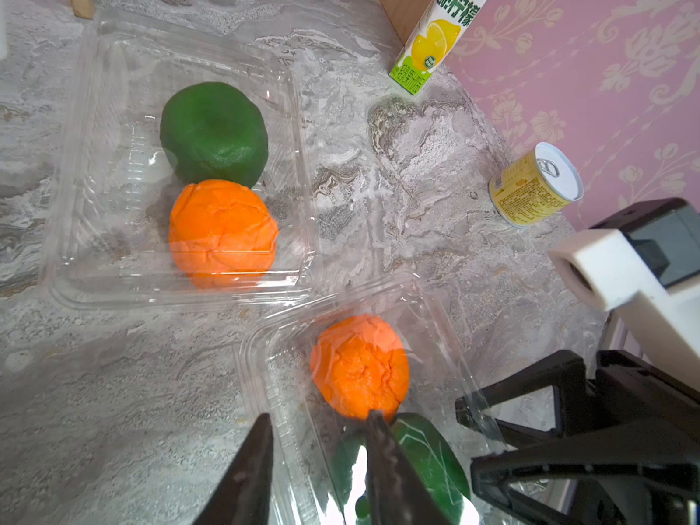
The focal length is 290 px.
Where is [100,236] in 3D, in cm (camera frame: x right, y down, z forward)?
(-16.3, -1.6, 17.6)

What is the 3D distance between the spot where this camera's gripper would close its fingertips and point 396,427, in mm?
96

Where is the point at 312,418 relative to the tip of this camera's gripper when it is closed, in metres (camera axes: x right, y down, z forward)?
(-0.017, 0.050, 0.105)

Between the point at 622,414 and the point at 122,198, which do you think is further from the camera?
the point at 122,198

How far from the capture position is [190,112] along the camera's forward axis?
0.177 metres

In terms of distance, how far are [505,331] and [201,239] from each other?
0.303 m

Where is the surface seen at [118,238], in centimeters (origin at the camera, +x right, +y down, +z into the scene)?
(-15.4, -1.5, 18.0)

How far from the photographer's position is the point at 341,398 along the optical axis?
0.563ft

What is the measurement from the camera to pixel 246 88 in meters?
0.274

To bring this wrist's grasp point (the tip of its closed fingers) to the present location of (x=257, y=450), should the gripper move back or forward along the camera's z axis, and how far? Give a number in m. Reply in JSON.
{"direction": "back", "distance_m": 0.021}

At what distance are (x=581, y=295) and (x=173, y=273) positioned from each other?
243 millimetres

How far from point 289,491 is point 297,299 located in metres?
0.114

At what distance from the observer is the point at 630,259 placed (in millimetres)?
143

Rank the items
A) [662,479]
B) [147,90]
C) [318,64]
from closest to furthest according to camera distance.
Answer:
[662,479] < [147,90] < [318,64]

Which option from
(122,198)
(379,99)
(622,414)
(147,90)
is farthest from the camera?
(379,99)

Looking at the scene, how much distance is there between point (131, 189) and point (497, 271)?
1.181 feet

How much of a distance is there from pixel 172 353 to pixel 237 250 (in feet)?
0.255

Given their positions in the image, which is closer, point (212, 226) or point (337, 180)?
point (212, 226)

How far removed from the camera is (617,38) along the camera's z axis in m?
0.409

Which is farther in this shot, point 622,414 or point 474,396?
point 474,396

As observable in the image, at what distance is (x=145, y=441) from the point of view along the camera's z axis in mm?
155

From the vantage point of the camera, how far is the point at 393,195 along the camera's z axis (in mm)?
316

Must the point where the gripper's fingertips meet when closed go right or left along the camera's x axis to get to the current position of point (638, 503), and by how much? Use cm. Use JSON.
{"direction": "right", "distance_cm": 12.1}

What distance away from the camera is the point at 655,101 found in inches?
16.36

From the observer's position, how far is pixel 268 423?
8.6 centimetres

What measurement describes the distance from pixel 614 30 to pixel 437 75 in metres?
0.212

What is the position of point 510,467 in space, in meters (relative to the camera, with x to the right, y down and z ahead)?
(0.072, 0.088, 0.145)
